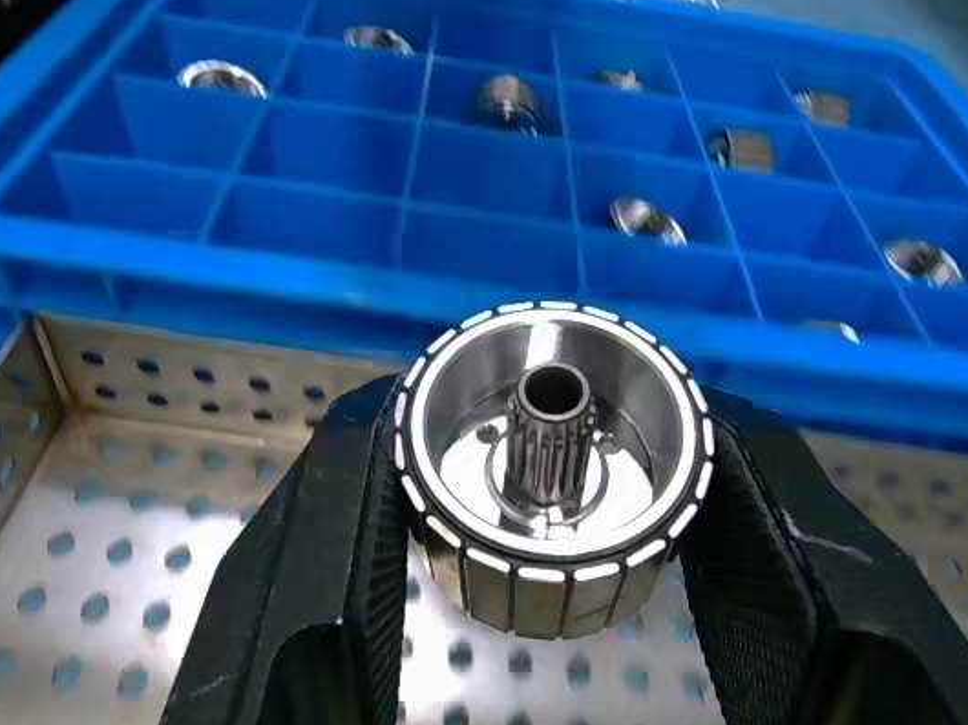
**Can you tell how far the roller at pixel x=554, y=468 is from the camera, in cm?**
7.7 centimeters, roughly.

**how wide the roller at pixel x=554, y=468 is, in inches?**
I'd put it at 1.3 inches.

